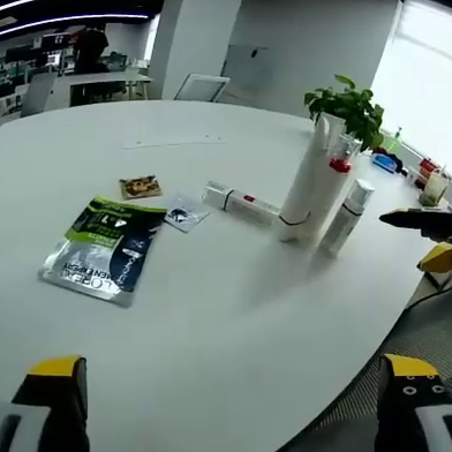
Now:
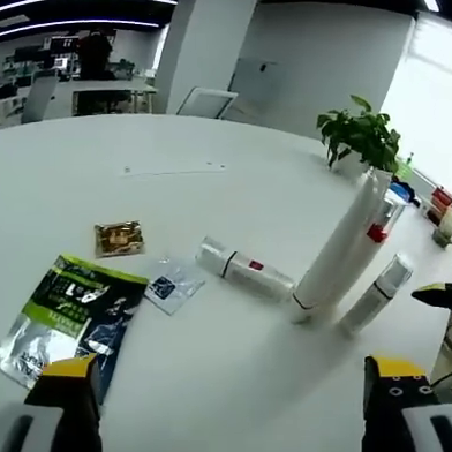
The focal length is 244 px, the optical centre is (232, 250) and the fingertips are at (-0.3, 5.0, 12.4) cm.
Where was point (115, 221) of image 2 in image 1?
[136, 177]
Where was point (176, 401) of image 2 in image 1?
[192, 288]
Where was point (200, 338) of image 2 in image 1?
[209, 247]
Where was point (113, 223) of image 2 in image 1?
[134, 177]
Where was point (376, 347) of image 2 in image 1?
[354, 266]
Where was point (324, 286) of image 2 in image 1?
[302, 208]
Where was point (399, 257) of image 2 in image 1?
[359, 182]
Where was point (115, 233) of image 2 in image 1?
[137, 183]
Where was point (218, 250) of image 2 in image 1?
[220, 189]
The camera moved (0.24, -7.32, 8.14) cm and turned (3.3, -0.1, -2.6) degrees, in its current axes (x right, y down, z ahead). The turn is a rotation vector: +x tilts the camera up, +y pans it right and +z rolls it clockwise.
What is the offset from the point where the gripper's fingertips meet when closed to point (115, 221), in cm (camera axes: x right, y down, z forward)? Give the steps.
Match in image 1: (136, 177)
Lens distortion: too large to triangulate
Estimated depth ≈ 31.8 cm
Right of the camera ≈ -16.6 cm
Down from the camera ≈ -4.0 cm
Offset = (right, down, depth) - fingertips = (-16.6, -4.0, 31.8) - (-0.3, 5.0, 12.4) = (-16.3, -9.0, 19.4) cm
Between the fingers? no
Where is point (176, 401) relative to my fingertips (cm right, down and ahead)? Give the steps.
Match in image 1: (192, 288)
Lens distortion: too large to triangulate
Estimated depth ≈ 17.1 cm
Right of the camera ≈ -4.6 cm
Down from the camera ≈ 12.7 cm
Offset = (right, down, depth) - fingertips = (-4.6, 12.7, 17.1) - (-0.3, 5.0, 12.4) = (-4.3, 7.7, 4.7) cm
Between the fingers? no
